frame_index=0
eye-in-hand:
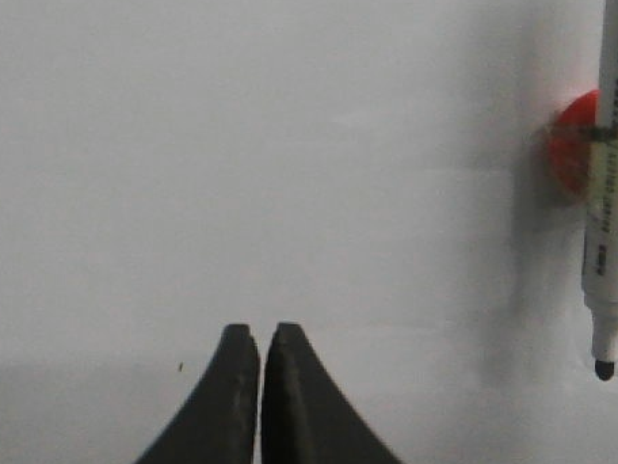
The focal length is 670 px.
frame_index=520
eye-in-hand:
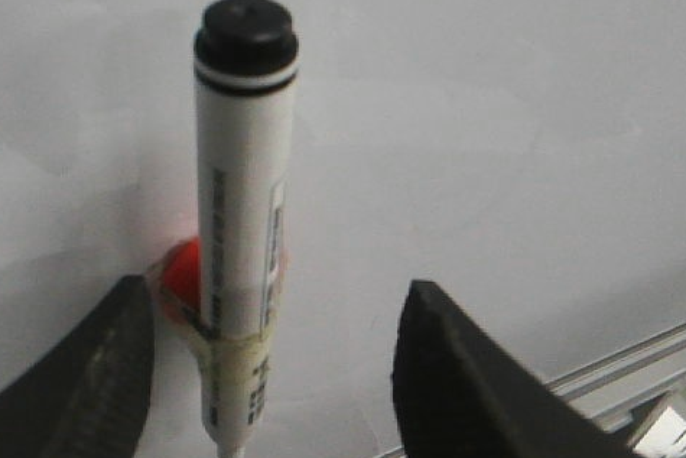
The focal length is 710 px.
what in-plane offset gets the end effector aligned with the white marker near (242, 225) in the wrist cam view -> 0.006 meters left; 0.016 meters up
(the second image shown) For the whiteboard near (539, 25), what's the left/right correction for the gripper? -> 0.065 meters right
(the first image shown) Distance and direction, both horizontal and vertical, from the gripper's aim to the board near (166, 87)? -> 0.024 meters left; 0.034 meters up
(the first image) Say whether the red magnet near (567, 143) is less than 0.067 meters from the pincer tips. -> no
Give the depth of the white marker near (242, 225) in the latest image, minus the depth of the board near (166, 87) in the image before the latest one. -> -0.059 meters
